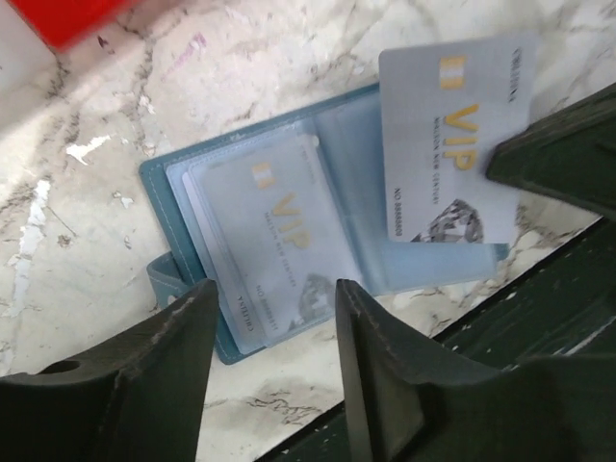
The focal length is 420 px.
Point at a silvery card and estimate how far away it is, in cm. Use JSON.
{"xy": [454, 86], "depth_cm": 15.3}
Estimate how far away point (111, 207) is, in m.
0.181
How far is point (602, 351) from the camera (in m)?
0.278
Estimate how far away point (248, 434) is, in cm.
21.7
